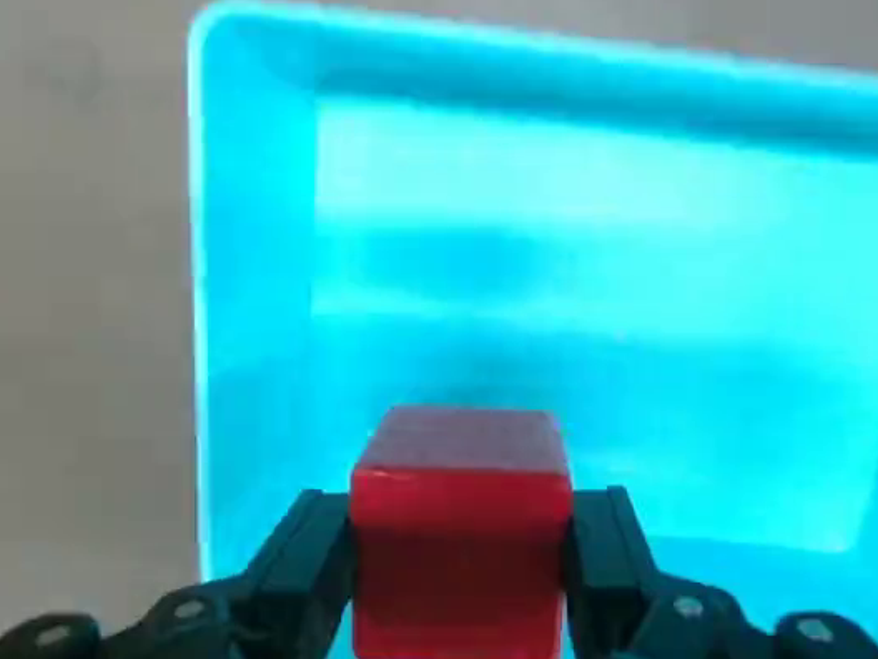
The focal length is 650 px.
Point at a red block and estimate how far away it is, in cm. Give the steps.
Position in the image: (461, 531)
Edges: (355, 532), (562, 541)
Size in the image = sqrt((562 - 355)^2 + (541 - 532)^2) = 207 px
Real size ≈ 4.1 cm
Distance from the camera = focal length * real size / size in the image = 650 * 4.1 / 207 = 12.9 cm
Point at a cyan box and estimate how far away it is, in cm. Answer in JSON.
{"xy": [251, 235], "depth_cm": 23.7}
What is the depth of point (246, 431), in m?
0.255
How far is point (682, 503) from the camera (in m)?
0.344
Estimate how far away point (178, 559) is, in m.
0.353
